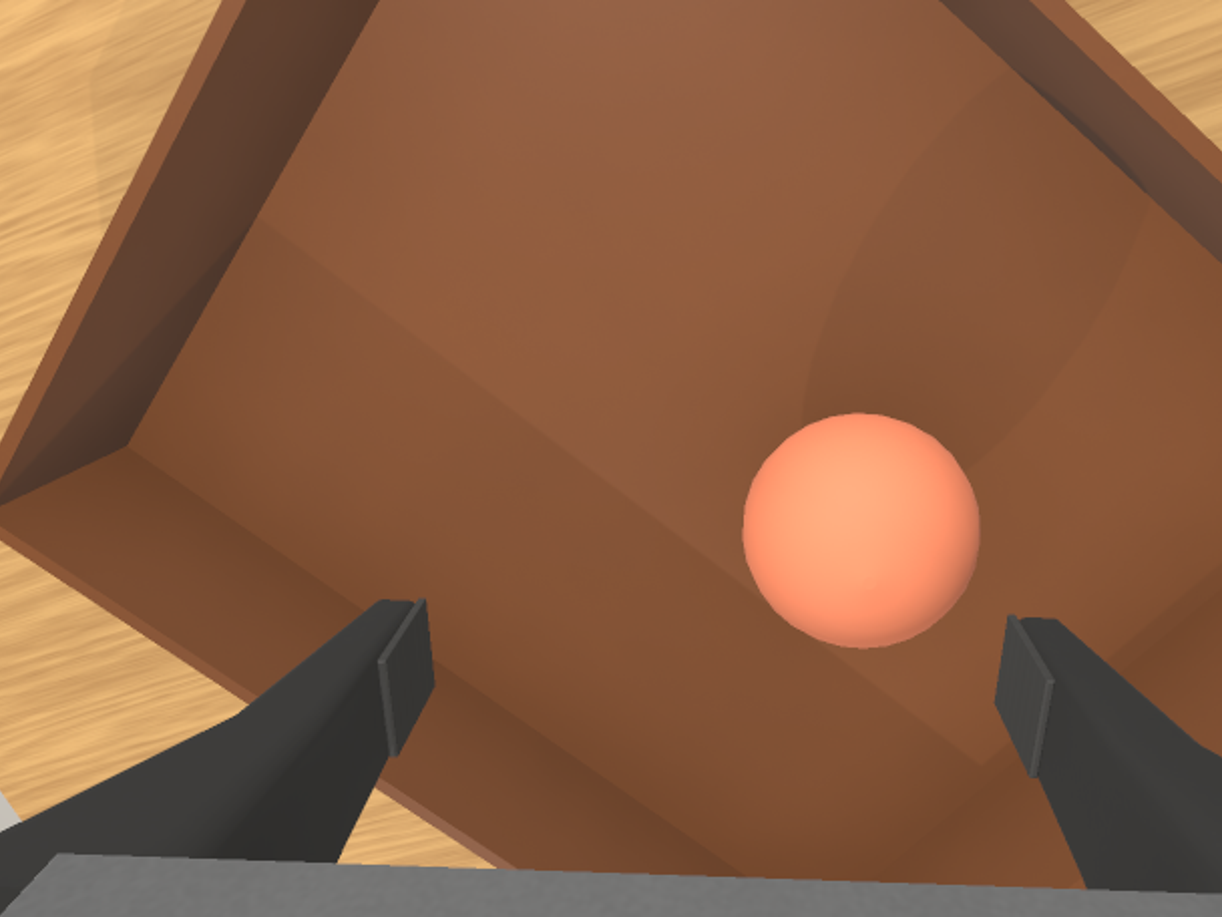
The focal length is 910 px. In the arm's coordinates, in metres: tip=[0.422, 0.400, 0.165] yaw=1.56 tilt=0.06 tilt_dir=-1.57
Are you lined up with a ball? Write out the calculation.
Ball: at (861, 529)
Where the gripper would land: (741, 439)
Gap right in the picture ≈ 0.027 m
Gap up in the picture ≈ -0.001 m
Picture right, in the arm's axes = (cos(yaw), sin(yaw)) = (cos(1.56), sin(1.56)) = (0.011, 1.000)
Picture up, in the arm's axes = (-sin(yaw), cos(yaw)) = (-1.000, 0.011)
Move = gap right · picture right + gap up · picture up = 0.027 · (0.011, 1.000) + (-0.001) · (-1.000, 0.011) = (0.001, 0.027) m
Goal = tip + move = (0.422, 0.400) + (0.001, 0.027) = (0.423, 0.427) m
Length of the move = √(0.001² + 0.027²) = 0.027 m
Lined up (within 0.02 m)? 0.027 ≥ 0.02, so no
